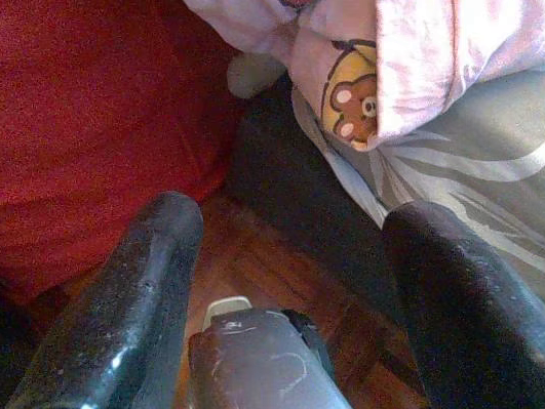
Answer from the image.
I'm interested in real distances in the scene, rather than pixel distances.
From the point at <151, 158> to the point at <294, 339> it is 28 cm.
The camera sees the point at <338, 56> at a depth of 27 cm.
Measured from the camera, the point at <428, 139> is 30 cm away.
The distance from the camera to the point at <13, 225> is 37 cm.
Looking through the camera, the point at <151, 158> is about 44 cm away.
The range from the camera to the point at <475, 304> is 7 cm.
The straight-line distance between the point at <13, 225> and the point at <475, 304> is 41 cm.
